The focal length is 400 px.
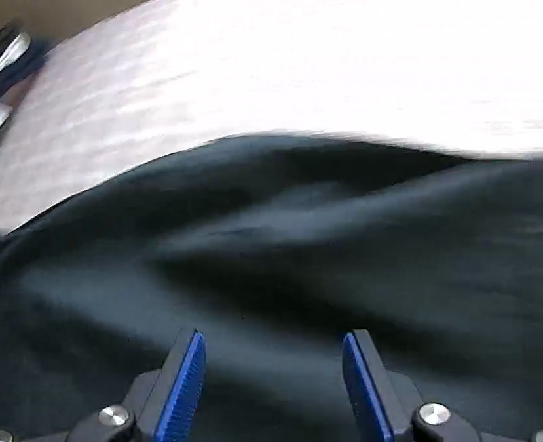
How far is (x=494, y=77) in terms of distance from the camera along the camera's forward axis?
0.760ft

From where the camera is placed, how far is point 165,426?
74 mm

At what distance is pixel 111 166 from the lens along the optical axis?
0.315 metres

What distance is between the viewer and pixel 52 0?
1.651ft

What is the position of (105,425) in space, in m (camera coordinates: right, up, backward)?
(-0.034, -0.042, -0.070)

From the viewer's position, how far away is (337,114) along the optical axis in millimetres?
260

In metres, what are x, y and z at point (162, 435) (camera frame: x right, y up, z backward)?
(-0.022, -0.043, -0.071)

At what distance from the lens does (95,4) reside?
0.511 meters

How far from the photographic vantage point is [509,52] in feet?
0.778

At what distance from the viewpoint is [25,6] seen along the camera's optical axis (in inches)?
20.28

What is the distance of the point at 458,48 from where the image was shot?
0.255 metres

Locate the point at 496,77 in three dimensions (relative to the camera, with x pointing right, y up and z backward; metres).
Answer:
(0.152, 0.098, -0.231)
